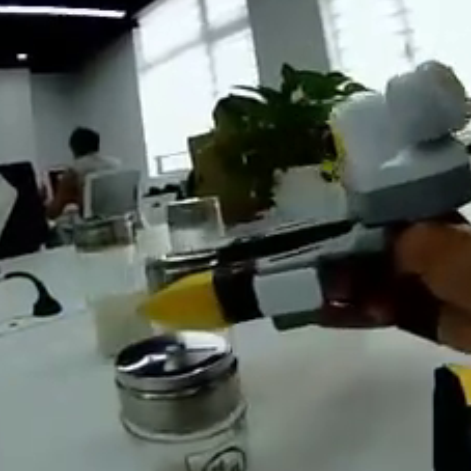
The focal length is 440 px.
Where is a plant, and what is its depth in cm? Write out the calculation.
Location: (270, 129)
Edges: (224, 165), (350, 80)
Apparent span = √((350 − 224)² + (165 − 80)²) = 152 px
True span ≈ 36.0 cm
Distance = focal length × true span ÷ apparent span = 440 × 36.0 ÷ 152 = 104.2 cm
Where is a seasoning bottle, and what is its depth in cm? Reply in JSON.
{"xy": [179, 382], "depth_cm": 12.4}
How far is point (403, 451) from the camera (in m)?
0.171
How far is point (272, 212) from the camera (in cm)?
105.4
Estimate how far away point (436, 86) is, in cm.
17.3
